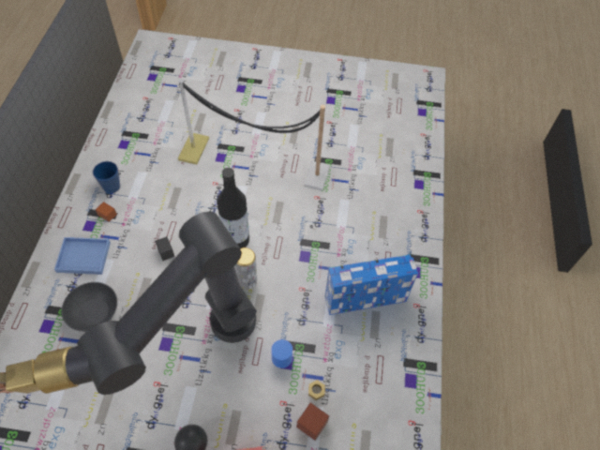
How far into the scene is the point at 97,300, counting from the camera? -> Roughly 4.9 ft
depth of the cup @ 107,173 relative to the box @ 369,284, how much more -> Roughly 1.0 ft
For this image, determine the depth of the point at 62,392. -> Roughly 4.5 ft
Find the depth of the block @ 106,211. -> Roughly 5.3 ft
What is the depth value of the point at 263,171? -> Roughly 5.7 ft
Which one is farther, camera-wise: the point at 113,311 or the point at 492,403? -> The point at 492,403
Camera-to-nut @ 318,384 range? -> Roughly 4.5 ft
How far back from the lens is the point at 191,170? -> Roughly 5.7 ft
